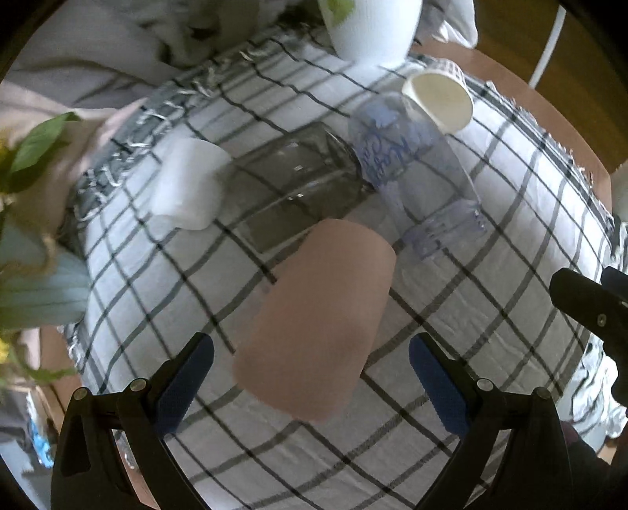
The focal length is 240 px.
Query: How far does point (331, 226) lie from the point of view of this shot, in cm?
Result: 13.5 centimetres
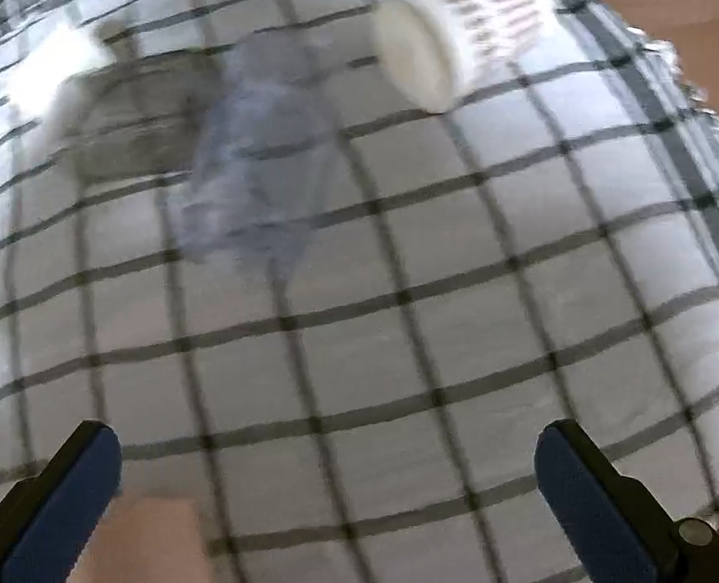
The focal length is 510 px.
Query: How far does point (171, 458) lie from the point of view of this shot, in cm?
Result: 23.6 centimetres
